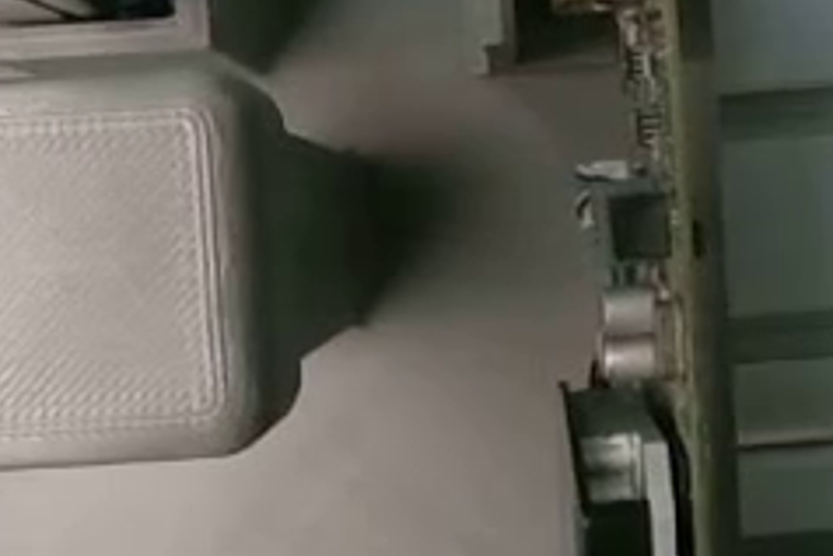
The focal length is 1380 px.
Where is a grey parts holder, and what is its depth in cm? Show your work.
Position in the image: (117, 253)
Endpoints: (110, 67), (132, 458)
Apparent size = sqrt((132 - 110)**2 + (458 - 67)**2) = 392 px
Real size ~ 2.9 cm
Depth = focal length * real size / apparent size = 1380 * 2.9 / 392 = 10.2 cm
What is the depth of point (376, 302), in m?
0.241
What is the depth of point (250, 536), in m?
0.241
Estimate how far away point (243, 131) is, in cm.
10.1
